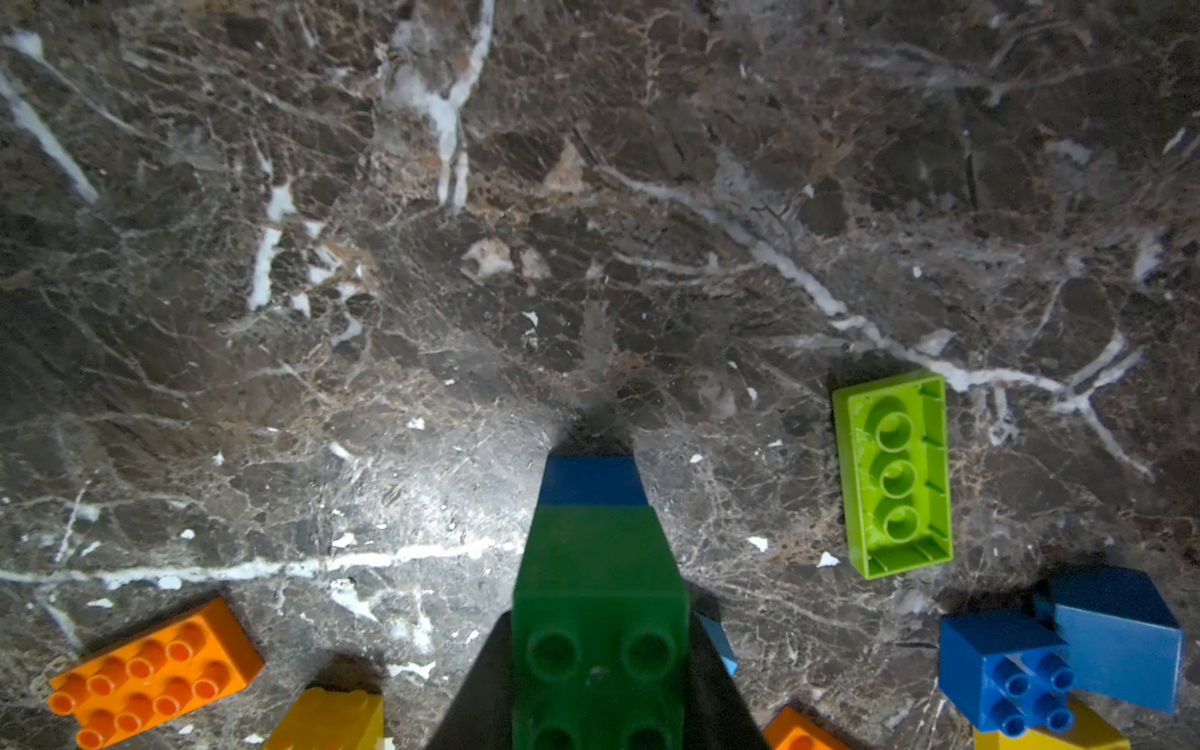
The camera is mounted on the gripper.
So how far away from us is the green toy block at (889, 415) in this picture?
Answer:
140 millimetres.
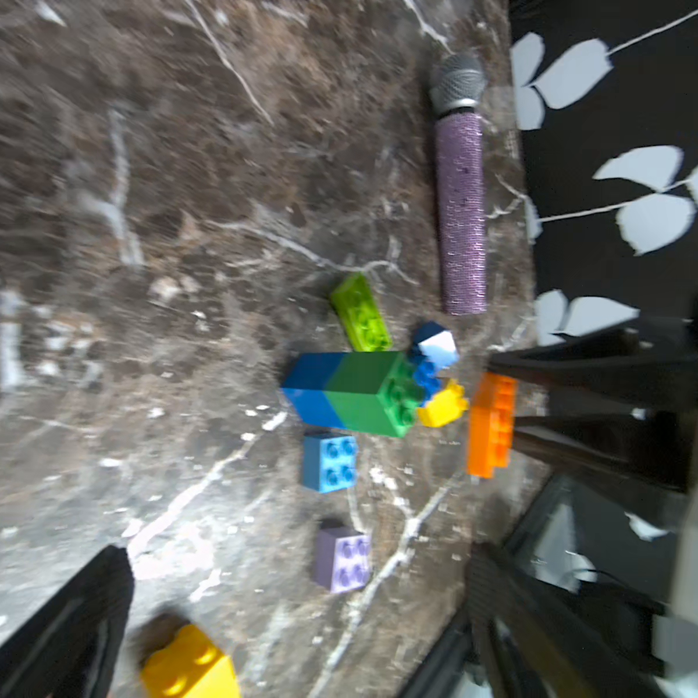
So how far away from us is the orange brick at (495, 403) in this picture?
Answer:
171 millimetres.
